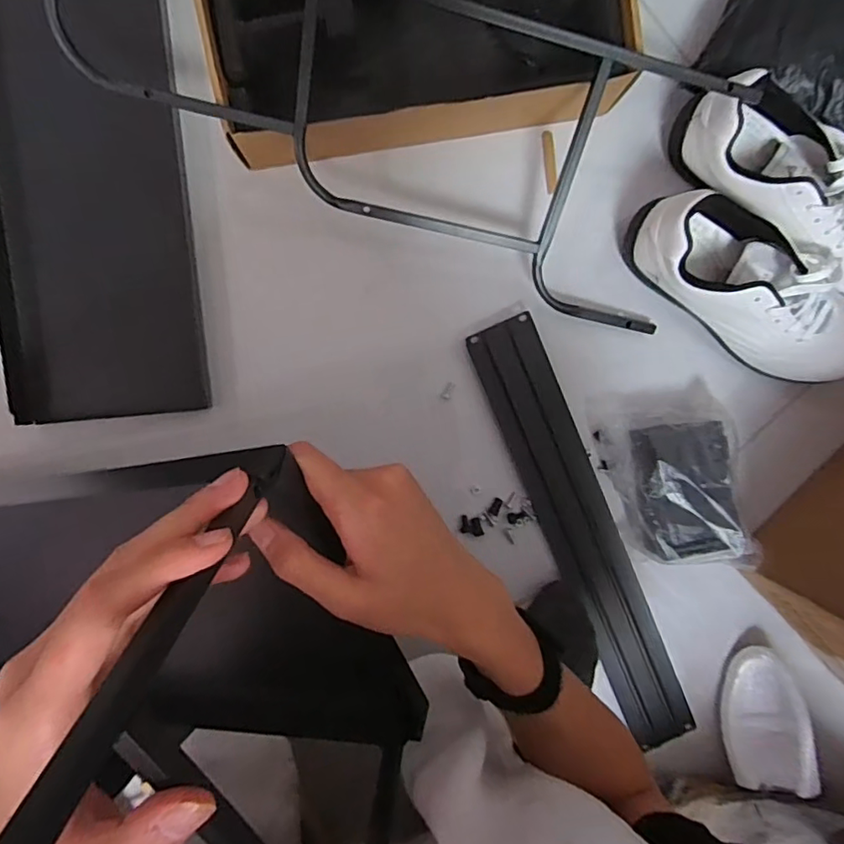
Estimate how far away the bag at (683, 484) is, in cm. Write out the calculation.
Opposite edges: (651, 390), (688, 564)
Real span ≈ 17.5 cm
Span in pixels = sqrt((688 - 651)^2 + (564 - 390)^2) = 178 px
Focal length ≈ 570 px
Distance = focal length * real span / span in pixels = 570 * 17.5 / 178 = 56.0 cm
